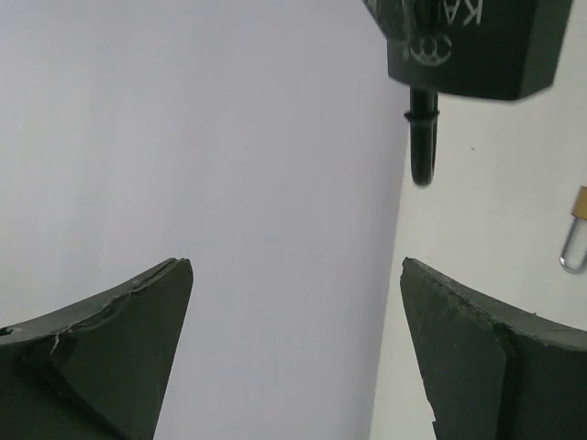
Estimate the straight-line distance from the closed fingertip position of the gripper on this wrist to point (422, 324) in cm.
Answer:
5.4

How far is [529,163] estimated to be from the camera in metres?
0.37

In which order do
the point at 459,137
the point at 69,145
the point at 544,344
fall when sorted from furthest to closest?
the point at 69,145, the point at 459,137, the point at 544,344

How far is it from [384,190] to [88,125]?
0.53 m

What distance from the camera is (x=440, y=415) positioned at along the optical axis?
10.8cm

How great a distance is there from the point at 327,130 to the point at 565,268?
1.457 feet

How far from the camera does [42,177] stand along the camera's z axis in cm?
59.2

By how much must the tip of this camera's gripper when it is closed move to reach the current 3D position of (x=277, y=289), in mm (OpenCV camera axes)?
(-30, 100, 497)

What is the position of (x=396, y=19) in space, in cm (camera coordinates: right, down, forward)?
(3.0, -6.0, 10.4)

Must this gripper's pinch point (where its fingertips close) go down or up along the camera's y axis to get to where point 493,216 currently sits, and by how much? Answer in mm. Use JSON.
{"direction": "up", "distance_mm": 26}

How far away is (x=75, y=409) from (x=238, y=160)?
586 mm

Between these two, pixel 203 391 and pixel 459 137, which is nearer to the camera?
pixel 459 137

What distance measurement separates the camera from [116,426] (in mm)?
90

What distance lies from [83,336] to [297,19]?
70.8cm

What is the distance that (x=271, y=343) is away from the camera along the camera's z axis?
2.117ft

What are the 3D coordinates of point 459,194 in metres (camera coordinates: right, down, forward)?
(0.224, -0.039, 0.483)

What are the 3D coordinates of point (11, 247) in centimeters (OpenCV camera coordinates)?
(-46.5, 4.0, 58.5)

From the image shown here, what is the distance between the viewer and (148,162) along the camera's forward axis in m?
0.62

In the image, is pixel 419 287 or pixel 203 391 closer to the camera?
pixel 419 287

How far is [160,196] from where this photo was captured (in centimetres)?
61.8

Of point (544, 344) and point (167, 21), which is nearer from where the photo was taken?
point (544, 344)

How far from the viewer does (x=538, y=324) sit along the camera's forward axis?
0.266 ft

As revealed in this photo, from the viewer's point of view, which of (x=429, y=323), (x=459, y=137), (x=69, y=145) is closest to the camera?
(x=429, y=323)

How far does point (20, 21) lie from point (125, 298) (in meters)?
0.73

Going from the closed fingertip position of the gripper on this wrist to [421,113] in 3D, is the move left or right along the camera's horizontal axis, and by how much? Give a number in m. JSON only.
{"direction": "right", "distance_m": 0.046}

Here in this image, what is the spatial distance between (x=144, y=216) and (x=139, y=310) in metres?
0.55

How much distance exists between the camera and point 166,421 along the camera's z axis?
2.031 ft
